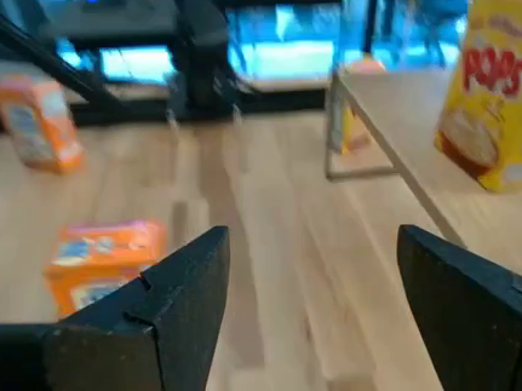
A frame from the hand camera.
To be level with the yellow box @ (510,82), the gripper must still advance 0.151m.
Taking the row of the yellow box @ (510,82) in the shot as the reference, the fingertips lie below it.
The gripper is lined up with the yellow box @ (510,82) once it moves 0.130m to the right and 0.023m up.
